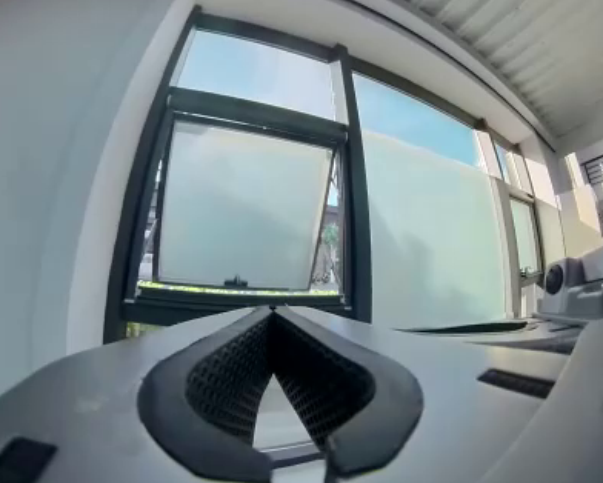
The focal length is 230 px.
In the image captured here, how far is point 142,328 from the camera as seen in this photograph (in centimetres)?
73.1

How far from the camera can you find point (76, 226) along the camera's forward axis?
1.253 ft

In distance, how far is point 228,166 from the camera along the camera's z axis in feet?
3.25

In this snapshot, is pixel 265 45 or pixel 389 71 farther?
pixel 389 71

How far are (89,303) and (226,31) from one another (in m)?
1.44

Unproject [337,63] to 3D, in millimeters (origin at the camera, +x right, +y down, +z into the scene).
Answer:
(249, -1035, 1130)

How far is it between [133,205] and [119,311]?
1.163 ft

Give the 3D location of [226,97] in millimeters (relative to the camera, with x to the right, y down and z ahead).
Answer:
(-307, -605, 823)

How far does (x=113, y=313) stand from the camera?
1.950 ft

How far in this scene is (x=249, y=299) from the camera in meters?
0.84

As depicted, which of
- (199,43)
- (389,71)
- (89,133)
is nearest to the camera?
(89,133)

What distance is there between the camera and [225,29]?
3.013 ft

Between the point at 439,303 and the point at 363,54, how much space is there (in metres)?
1.64

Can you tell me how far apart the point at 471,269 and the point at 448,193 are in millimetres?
562

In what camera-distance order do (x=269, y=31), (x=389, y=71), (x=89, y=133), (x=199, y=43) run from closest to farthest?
1. (x=89, y=133)
2. (x=199, y=43)
3. (x=269, y=31)
4. (x=389, y=71)

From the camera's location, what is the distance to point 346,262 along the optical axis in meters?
0.98

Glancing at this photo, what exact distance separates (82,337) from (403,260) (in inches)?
52.98

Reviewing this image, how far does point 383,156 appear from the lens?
4.110ft

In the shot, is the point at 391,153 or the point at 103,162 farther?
the point at 391,153

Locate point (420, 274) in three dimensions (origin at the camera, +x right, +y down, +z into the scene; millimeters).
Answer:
(664, 198, 1276)

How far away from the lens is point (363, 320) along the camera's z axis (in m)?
0.95

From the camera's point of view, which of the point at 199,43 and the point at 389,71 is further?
the point at 389,71

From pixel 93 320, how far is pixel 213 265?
0.63 meters
